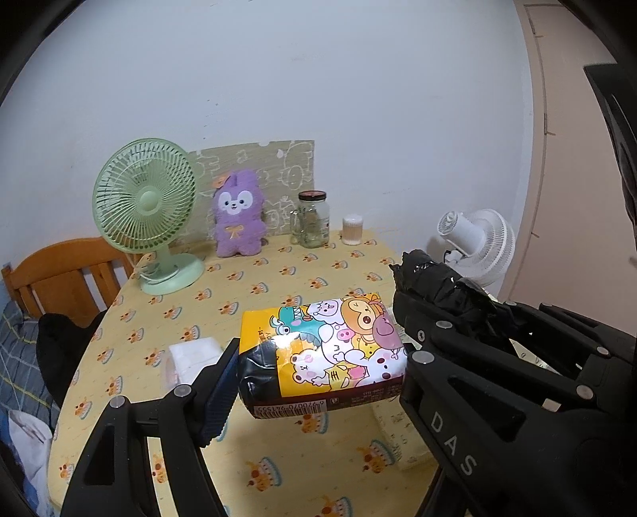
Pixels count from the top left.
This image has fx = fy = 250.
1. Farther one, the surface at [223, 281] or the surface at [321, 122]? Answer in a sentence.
The surface at [321, 122] is deeper.
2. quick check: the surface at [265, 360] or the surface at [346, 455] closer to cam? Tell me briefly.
the surface at [265, 360]
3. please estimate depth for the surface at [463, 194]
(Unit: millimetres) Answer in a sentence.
The surface at [463, 194] sits about 803 mm away.
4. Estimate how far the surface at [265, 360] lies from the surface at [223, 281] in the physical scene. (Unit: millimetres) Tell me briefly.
Straight line: 445 mm.
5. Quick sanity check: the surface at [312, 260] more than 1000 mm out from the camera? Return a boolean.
false
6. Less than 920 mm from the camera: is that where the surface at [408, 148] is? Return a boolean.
true
